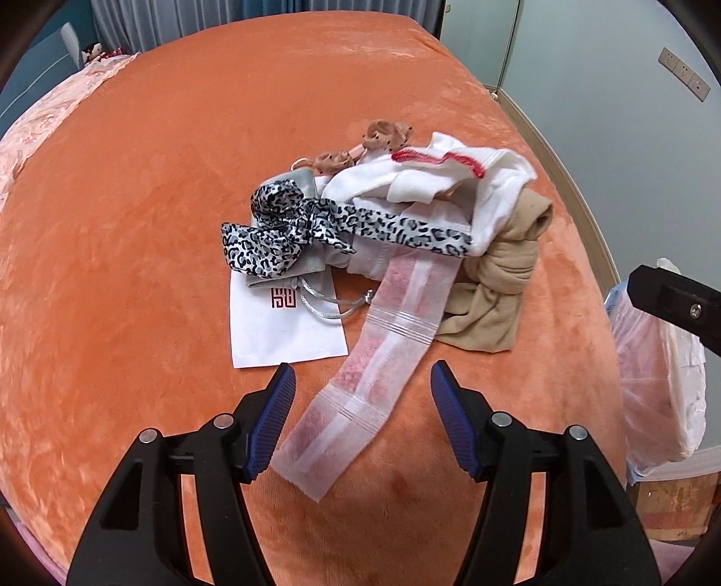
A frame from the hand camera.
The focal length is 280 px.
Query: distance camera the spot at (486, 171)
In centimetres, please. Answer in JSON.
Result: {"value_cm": 12.0}
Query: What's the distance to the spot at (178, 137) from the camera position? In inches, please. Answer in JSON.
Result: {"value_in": 10.1}
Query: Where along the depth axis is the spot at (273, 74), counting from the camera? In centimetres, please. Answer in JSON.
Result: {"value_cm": 33.4}
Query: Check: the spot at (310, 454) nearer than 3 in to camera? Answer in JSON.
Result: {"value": false}
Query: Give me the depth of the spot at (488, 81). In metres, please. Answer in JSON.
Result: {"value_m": 1.372}
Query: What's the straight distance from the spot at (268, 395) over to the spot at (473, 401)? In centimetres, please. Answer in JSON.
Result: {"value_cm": 7.3}
